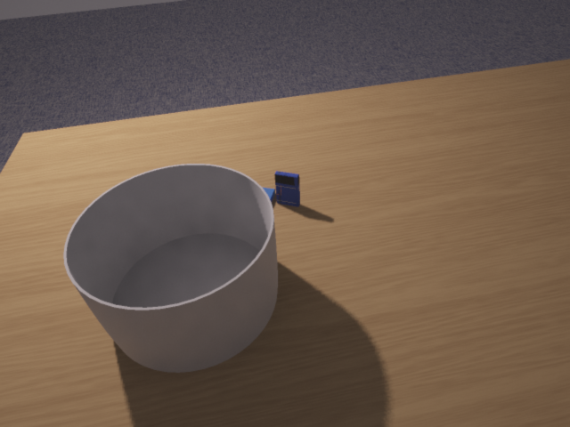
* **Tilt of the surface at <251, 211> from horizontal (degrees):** 89°
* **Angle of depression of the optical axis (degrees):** 42°
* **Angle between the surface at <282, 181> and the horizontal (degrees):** 90°
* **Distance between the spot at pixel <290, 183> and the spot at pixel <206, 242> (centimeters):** 14 centimeters
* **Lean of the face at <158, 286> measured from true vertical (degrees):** 90°
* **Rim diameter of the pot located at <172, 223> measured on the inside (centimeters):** 19 centimeters
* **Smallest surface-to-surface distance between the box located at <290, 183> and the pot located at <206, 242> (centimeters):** 8 centimeters
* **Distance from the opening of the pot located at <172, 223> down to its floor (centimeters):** 11 centimeters
